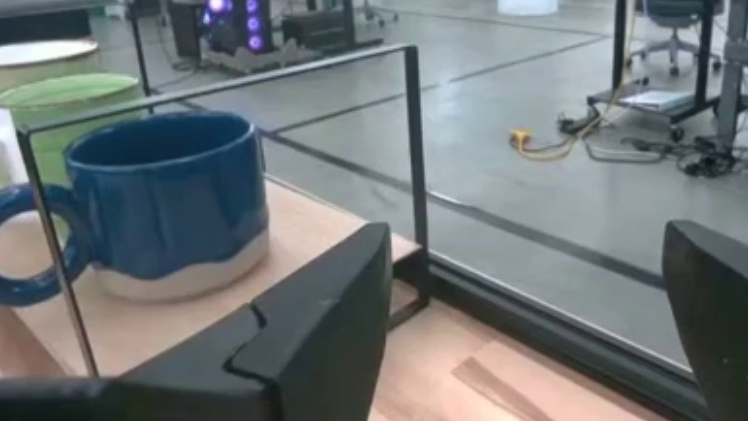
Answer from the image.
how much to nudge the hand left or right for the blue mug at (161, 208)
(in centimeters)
left by 17.7 cm
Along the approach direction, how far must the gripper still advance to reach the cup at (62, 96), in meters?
around 0.296 m
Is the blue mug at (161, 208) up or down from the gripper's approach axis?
down
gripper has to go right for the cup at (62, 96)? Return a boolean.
false
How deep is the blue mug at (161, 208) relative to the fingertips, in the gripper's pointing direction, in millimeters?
around 209 mm
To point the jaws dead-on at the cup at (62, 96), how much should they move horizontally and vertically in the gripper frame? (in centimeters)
left by 27.7 cm and down by 6.5 cm
